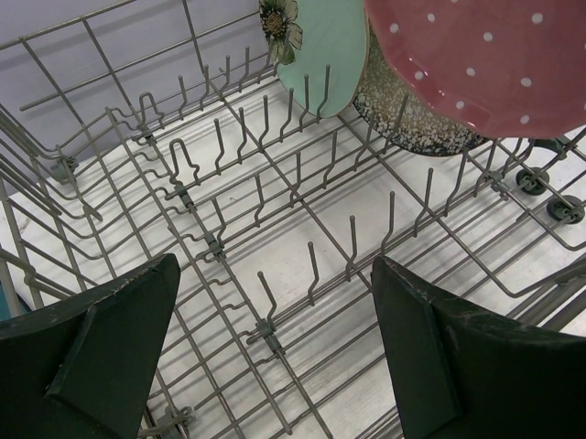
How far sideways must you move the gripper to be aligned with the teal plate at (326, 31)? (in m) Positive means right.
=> 0.046
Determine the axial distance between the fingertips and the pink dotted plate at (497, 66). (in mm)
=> 164
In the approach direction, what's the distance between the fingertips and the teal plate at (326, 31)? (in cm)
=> 31.8
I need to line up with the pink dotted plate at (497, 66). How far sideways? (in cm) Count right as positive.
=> 15.3
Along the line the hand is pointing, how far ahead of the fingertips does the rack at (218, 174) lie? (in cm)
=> 23.6
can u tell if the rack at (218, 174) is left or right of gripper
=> left
